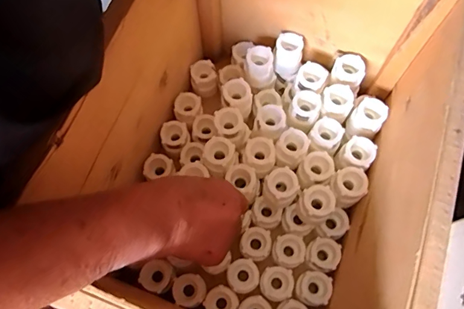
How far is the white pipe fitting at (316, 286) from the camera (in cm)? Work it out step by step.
Endpoints: (295, 288), (333, 288)
Physical size ≈ 4.5 cm
Size in the image = 333 - 295 = 38 px
Focal length ≈ 400 px
Depth = focal length × physical size / size in the image = 400 × 4.5 / 38 = 47.4 cm
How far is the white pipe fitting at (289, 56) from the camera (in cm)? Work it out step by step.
Endpoints: (292, 32), (284, 81)
Physical size ≈ 7.0 cm
Size in the image = √((292 - 284)² + (81 - 32)²) = 50 px
Depth = focal length × physical size / size in the image = 400 × 7.0 / 50 = 56.0 cm
